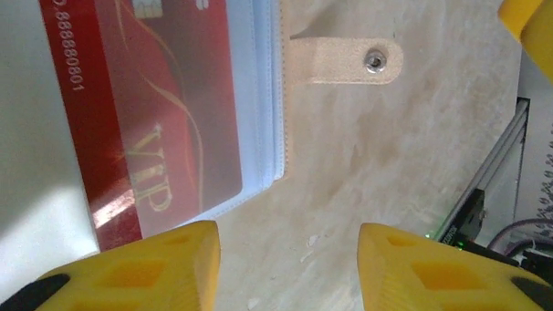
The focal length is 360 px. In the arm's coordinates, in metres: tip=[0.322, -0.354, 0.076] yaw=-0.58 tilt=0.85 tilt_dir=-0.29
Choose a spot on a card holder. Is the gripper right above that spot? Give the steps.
Card holder: pixel (266, 69)
Where the gripper would land: (188, 184)
Gap right in the picture ≈ 0.035 m
Gap up in the picture ≈ 0.037 m
Picture right, in the arm's axes = (cos(yaw), sin(yaw)) = (cos(-0.58), sin(-0.58)) = (0.836, -0.548)
Picture up, in the arm's axes = (-sin(yaw), cos(yaw)) = (0.548, 0.836)
Move = gap right × picture right + gap up × picture up = 0.035 × (0.836, -0.548) + 0.037 × (0.548, 0.836) = (0.050, 0.012) m
Goal = tip + move = (0.322, -0.354) + (0.050, 0.012) = (0.372, -0.342) m
Length of the move = √(0.050² + 0.012²) = 0.051 m
Lined up (within 0.02 m)? 0.051 ≥ 0.02, so no
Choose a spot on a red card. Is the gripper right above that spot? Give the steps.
Red card: pixel (146, 88)
Where the gripper would land: (188, 184)
Gap right in the picture ≈ -0.013 m
Gap up in the picture ≈ 0.036 m
Picture right, in the arm's axes = (cos(yaw), sin(yaw)) = (cos(-0.58), sin(-0.58)) = (0.836, -0.548)
Picture up, in the arm's axes = (-sin(yaw), cos(yaw)) = (0.548, 0.836)
Move = gap right × picture right + gap up × picture up = -0.013 × (0.836, -0.548) + 0.036 × (0.548, 0.836) = (0.009, 0.037) m
Goal = tip + move = (0.322, -0.354) + (0.009, 0.037) = (0.331, -0.317) m
Length of the move = √(0.009² + 0.037²) = 0.038 m
Lined up (within 0.02 m)? 0.038 ≥ 0.02, so no
